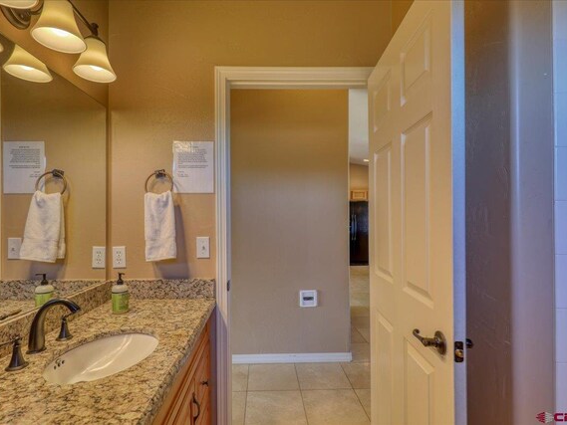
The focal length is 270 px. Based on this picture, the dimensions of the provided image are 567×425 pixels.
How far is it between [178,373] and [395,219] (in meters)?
0.97

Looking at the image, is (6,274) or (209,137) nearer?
(6,274)

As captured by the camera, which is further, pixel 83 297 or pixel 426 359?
pixel 83 297

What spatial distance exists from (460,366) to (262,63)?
157 centimetres

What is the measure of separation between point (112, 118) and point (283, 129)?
135 centimetres

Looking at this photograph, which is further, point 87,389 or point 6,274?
point 6,274

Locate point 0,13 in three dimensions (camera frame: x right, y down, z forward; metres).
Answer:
(-0.96, -0.67, 0.91)

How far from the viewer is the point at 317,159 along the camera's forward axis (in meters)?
2.43

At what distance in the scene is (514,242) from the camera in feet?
2.59

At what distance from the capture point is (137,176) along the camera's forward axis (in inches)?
57.7

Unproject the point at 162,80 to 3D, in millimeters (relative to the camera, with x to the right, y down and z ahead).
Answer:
(-660, -724, 1480)

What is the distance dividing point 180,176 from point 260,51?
0.82 metres

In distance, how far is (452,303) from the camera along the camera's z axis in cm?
77

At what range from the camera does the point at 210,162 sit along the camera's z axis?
1.47 m

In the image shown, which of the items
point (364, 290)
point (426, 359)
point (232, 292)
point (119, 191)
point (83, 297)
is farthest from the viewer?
point (364, 290)

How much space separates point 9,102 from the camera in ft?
3.04

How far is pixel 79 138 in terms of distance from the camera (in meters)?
1.28

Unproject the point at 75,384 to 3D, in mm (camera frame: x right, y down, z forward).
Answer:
(-546, 451, 707)

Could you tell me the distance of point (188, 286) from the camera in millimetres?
1448

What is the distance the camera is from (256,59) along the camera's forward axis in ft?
4.93

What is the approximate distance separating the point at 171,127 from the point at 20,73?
61 centimetres

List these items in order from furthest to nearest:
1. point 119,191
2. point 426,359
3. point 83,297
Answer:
point 119,191 > point 83,297 > point 426,359

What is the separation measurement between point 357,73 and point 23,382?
182cm
